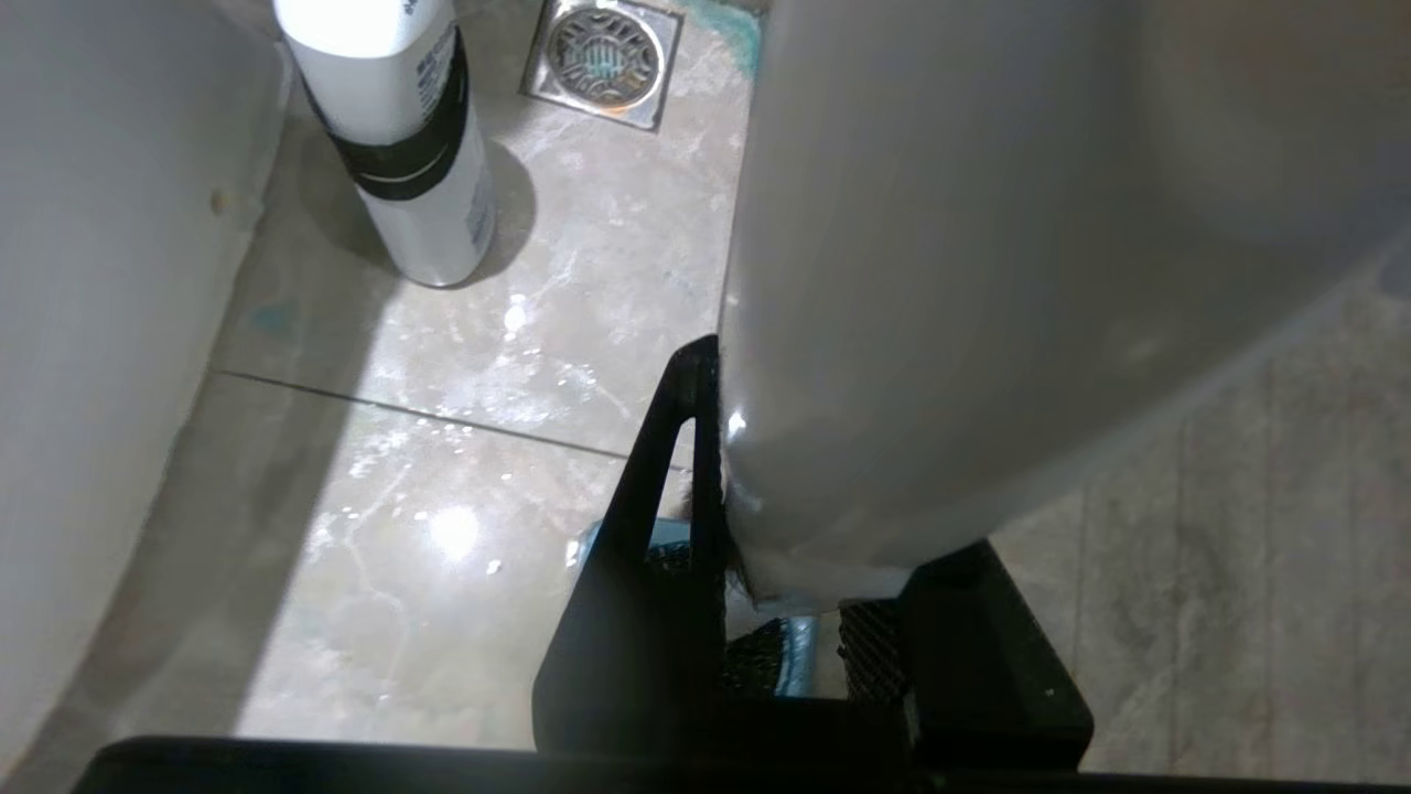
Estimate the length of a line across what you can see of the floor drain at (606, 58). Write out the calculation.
True span ≈ 10.0 cm
Edges: (533, 41), (669, 73)
Span in the image = √((669 - 533)² + (73 - 41)²) = 140 px
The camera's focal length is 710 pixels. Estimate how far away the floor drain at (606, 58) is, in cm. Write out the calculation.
Distance from the camera = focal length · true span / span in the image = 710 · 10.0 / 140 = 50.7 cm
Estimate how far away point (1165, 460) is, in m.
0.54
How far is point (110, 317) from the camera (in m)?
0.34
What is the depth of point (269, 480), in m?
0.41
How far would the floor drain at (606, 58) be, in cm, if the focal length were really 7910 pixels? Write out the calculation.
Distance from the camera = focal length · true span / span in the image = 7910 · 10.0 / 140 = 565.0 cm
